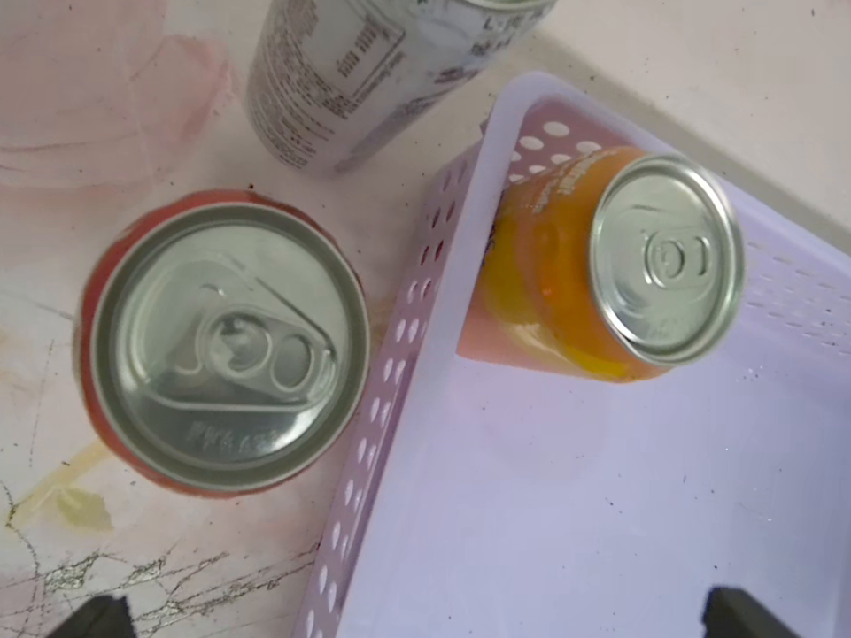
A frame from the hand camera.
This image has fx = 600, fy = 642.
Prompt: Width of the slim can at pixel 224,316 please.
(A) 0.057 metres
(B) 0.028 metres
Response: (A)

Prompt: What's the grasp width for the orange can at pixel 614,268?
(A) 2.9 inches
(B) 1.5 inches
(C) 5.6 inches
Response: (A)

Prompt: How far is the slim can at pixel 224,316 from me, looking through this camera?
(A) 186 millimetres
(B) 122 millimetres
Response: (B)

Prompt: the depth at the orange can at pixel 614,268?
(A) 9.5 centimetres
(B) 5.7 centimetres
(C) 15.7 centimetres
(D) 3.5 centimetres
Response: (C)

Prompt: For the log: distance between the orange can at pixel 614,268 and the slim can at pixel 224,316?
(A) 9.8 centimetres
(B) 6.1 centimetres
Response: (A)

